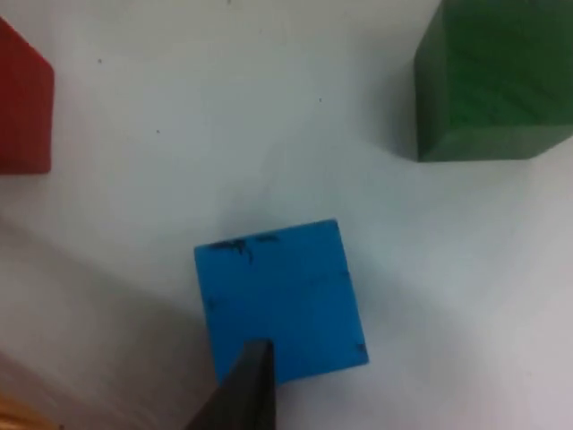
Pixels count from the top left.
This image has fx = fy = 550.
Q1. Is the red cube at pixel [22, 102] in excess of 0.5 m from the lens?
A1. No

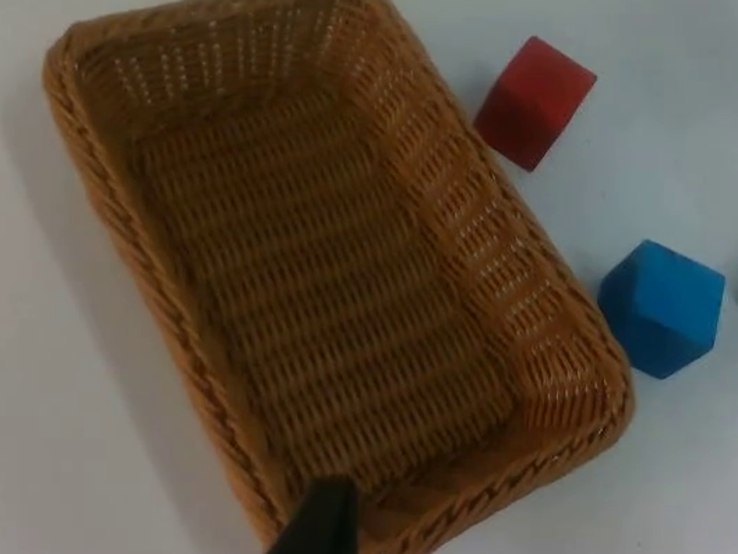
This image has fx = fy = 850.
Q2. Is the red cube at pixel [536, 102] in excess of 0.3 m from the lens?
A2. Yes

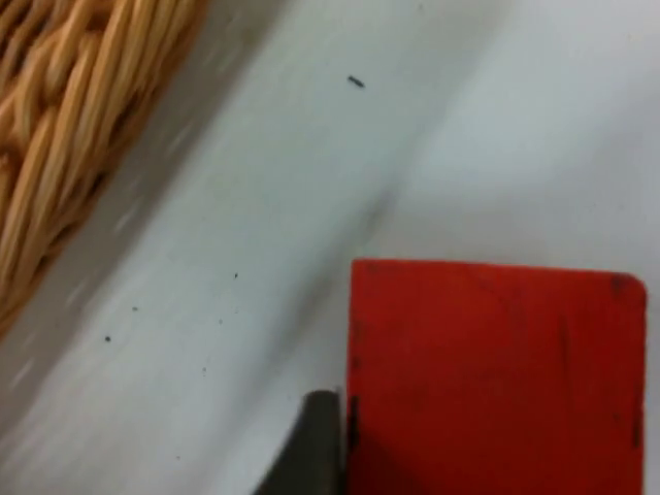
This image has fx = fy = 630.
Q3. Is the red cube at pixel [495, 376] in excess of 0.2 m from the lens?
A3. No

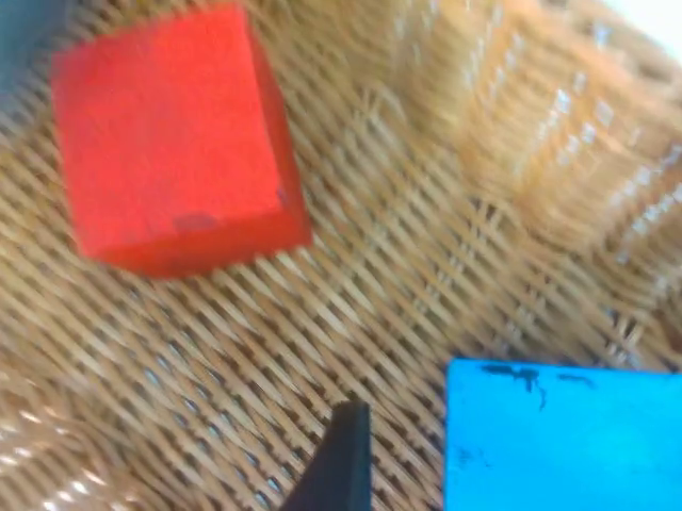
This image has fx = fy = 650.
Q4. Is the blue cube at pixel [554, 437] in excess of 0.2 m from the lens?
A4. No

